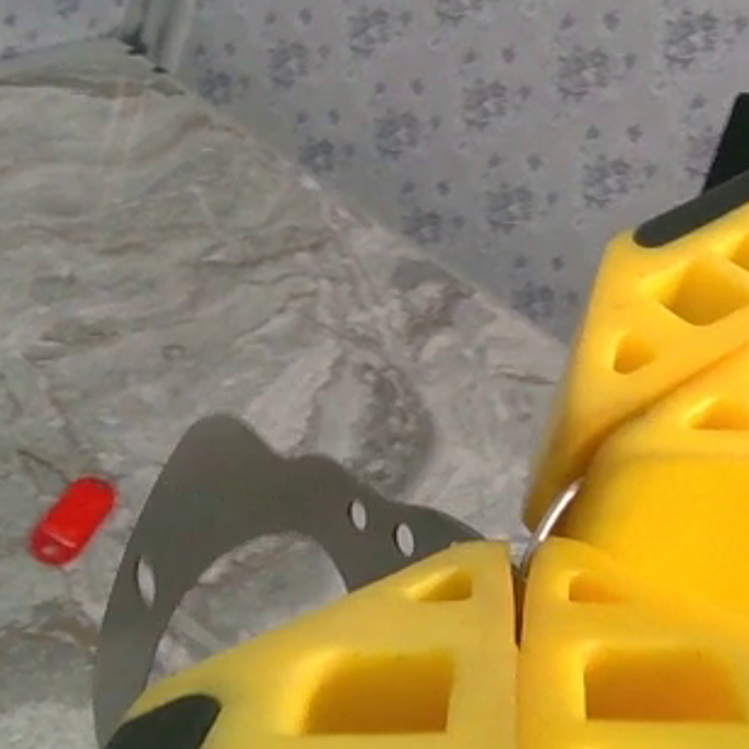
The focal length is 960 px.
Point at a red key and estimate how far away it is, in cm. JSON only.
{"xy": [81, 509], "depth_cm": 43.4}
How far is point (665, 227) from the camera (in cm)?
12.5
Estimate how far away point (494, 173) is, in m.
0.788
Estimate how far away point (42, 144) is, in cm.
64.3
